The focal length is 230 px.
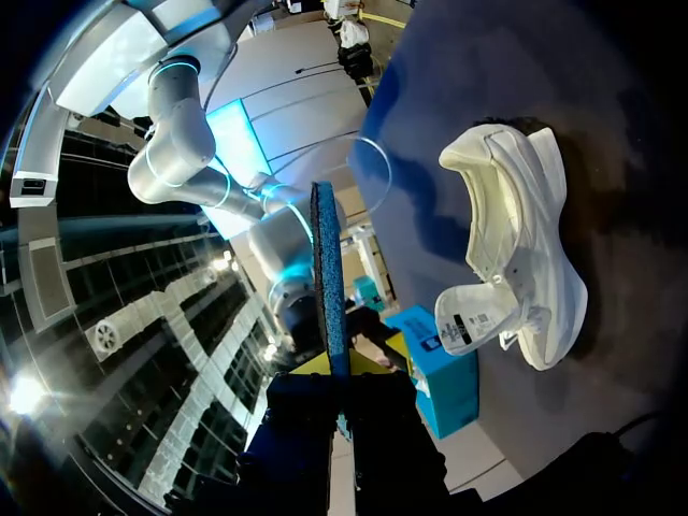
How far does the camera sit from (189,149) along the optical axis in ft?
0.919

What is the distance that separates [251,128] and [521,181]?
1648 mm

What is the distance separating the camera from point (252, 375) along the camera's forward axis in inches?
200.59

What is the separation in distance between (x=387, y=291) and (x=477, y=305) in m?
1.896

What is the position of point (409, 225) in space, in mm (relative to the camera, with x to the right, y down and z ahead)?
(188, -107, 617)

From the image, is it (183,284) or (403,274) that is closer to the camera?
(403,274)

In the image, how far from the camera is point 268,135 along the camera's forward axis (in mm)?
1871

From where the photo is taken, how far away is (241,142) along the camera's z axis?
134.2 cm

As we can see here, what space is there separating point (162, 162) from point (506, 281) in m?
0.487

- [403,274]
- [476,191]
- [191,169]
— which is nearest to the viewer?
[476,191]

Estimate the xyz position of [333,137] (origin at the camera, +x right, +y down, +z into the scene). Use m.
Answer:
(-0.084, -1.234, 1.981)

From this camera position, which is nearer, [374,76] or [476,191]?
[476,191]

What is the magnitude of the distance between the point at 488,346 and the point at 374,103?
24.61 inches

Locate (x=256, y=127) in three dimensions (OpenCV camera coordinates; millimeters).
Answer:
(-841, -1330, 1824)

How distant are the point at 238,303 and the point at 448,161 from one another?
6.508m

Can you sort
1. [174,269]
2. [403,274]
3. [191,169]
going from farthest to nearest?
[174,269] → [403,274] → [191,169]

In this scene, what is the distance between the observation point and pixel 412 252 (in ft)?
2.206

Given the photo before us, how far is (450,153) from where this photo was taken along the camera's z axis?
154 millimetres

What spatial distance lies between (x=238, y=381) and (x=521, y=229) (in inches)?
227.87

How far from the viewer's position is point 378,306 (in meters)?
1.978

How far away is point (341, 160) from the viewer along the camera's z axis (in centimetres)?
206.6

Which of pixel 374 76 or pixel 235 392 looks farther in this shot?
pixel 235 392

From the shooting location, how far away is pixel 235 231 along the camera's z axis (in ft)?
5.925
